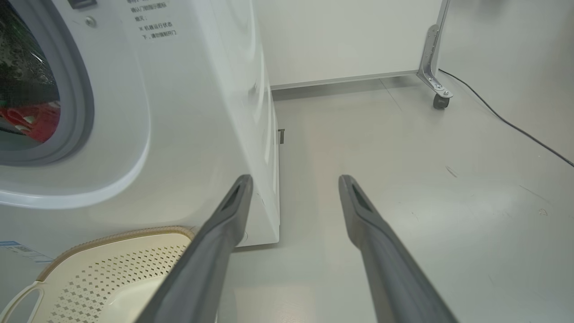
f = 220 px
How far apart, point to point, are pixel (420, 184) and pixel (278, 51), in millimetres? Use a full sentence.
In the real scene, pixel (420, 184) and pixel (278, 51) are separated by 577 mm, point to point.
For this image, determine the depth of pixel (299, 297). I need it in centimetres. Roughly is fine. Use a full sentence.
Seen from the camera, pixel (299, 297) lies at a depth of 38 cm.
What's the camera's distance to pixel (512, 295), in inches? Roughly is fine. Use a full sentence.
In camera coordinates, pixel (512, 295) has a depth of 13 in.
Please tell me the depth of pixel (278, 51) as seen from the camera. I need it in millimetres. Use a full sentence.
Looking through the camera, pixel (278, 51) is about 726 mm away.
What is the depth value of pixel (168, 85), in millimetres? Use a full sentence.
The distance between the lens and pixel (168, 85) is 192 mm.
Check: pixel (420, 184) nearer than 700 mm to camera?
yes
